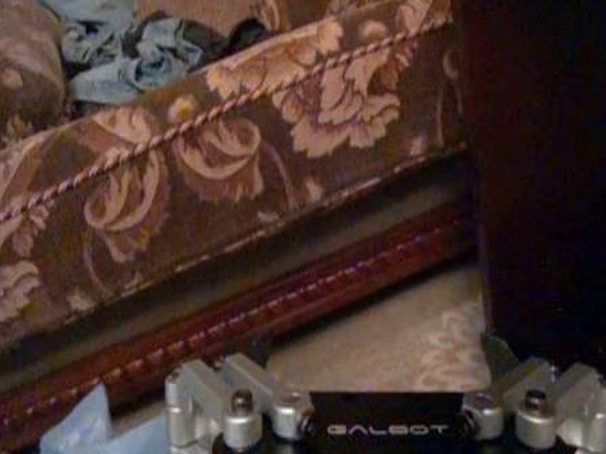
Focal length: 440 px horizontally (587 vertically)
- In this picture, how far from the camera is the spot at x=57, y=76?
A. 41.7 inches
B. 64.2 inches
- A
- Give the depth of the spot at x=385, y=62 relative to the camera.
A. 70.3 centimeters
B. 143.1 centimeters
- A
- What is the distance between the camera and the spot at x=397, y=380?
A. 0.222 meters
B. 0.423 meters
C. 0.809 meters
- C
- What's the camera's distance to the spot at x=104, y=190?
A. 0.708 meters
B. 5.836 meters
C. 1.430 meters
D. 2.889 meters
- A
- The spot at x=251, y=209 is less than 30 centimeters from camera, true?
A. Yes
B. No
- B
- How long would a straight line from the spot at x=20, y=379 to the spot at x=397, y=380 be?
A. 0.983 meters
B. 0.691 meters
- B
